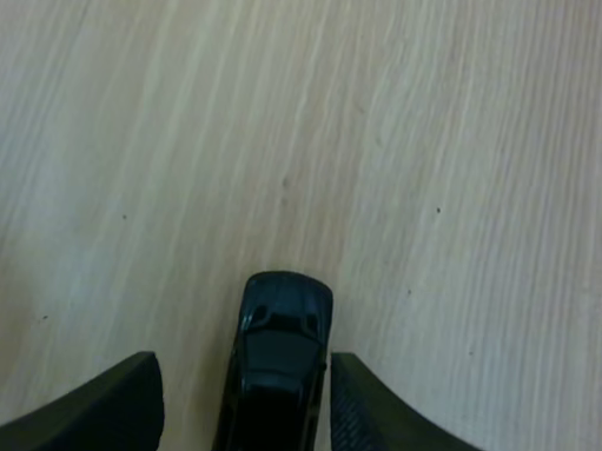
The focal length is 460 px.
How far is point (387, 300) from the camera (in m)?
0.150
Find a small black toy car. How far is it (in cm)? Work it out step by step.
Location: (272, 419)
Edges: (224, 389), (320, 403)
Apparent size = √((320 − 224)² + (403 − 389)²) = 97 px
Actual size ≈ 2.7 cm
Depth = focal length × actual size ÷ apparent size = 460 × 2.7 ÷ 97 = 12.8 cm
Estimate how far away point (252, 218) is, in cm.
15.2
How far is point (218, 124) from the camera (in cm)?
15.6
